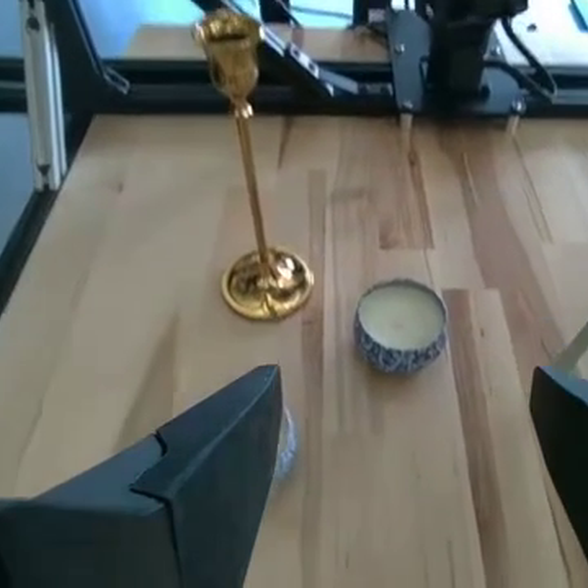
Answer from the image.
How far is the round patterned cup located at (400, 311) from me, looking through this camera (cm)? Around 34.8 cm.
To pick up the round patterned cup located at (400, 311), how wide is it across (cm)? Around 5.7 cm.
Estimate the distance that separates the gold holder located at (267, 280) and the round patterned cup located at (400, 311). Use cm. Around 10.2 cm.
